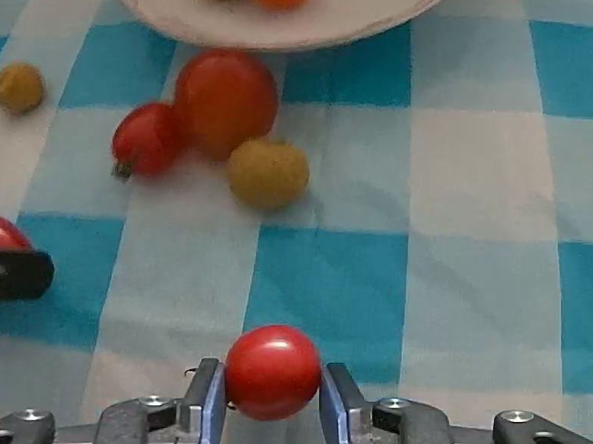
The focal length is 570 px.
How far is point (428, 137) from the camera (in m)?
0.219
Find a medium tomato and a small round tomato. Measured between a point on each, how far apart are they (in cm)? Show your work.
Medium tomato: at (225, 99), depth ≈ 20.6 cm
Small round tomato: at (272, 366), depth ≈ 13.6 cm
Gap in the image plane ≈ 8.6 cm
Depth gap = 20.6 - 13.6 = 7.0 cm
Straight-line distance = sqrt(gap in the image plane^2 + depth gap^2) = sqrt(8.6^2 + 7.0^2) = 11.1 cm
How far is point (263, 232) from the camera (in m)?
0.215
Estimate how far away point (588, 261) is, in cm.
18.5
